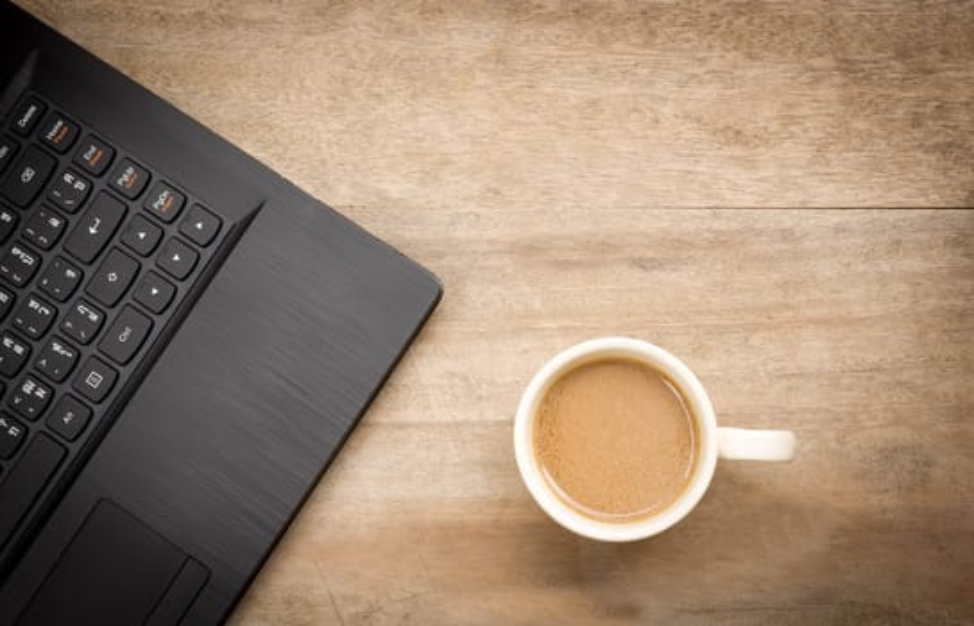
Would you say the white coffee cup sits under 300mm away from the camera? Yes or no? No.
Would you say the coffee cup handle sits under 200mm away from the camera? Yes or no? No.
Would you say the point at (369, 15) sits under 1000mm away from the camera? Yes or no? Yes.
